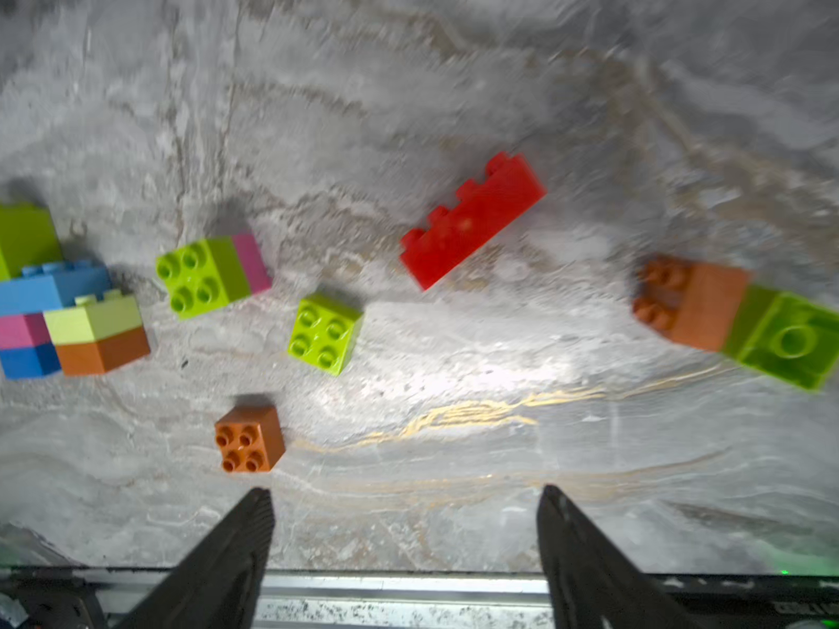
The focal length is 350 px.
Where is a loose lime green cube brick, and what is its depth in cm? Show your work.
Location: (324, 333)
Opposite edges: (295, 322), (353, 344)
Size in the image = √((353 - 295)² + (344 - 322)²) = 62 px
Actual size ≈ 3.3 cm
Distance = focal length · actual size / size in the image = 350 · 3.3 / 62 = 18.6 cm
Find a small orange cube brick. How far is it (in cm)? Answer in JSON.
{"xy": [249, 438], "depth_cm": 21.2}
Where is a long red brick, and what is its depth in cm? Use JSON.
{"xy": [472, 220], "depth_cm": 15.0}
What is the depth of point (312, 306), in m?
0.19
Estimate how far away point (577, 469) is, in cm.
19.9
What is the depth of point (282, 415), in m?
0.23
